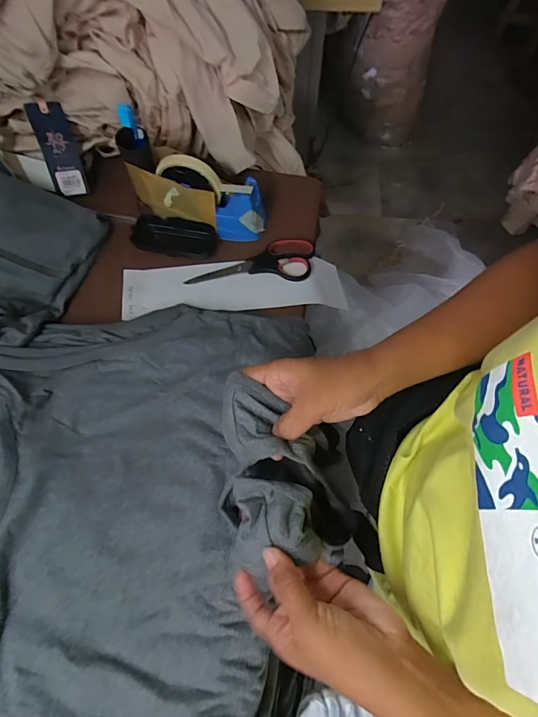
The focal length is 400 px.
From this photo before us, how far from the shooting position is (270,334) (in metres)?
0.505

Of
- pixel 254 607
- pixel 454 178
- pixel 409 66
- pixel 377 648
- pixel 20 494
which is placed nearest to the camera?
pixel 377 648

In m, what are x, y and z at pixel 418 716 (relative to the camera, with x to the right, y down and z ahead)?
(0.087, 0.208, 0.230)

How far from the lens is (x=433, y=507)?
0.278m

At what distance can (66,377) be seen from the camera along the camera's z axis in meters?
0.469

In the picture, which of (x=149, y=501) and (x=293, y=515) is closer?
(x=293, y=515)

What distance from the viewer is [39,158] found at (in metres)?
0.585

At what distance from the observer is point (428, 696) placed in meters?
0.236

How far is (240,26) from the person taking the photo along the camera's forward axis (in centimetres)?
49.4

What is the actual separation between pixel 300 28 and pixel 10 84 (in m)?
0.416

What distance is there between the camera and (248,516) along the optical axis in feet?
1.018

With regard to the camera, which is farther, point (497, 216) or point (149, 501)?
point (497, 216)

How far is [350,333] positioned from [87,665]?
1.975ft

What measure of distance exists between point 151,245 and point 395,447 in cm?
42.2

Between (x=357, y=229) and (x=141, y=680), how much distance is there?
1.511 metres

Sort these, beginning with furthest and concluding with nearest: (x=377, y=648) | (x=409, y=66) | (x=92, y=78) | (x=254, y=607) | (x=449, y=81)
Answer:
(x=449, y=81) > (x=409, y=66) > (x=92, y=78) > (x=254, y=607) > (x=377, y=648)

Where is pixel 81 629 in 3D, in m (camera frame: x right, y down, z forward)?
(-0.177, 0.257, 0.374)

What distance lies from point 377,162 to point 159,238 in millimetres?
1444

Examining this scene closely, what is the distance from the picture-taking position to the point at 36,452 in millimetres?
429

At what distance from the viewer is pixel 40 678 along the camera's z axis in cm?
35.5

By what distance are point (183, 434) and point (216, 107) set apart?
1.438 feet

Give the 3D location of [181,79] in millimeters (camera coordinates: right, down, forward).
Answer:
(-110, -349, 494)

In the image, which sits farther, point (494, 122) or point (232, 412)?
point (494, 122)
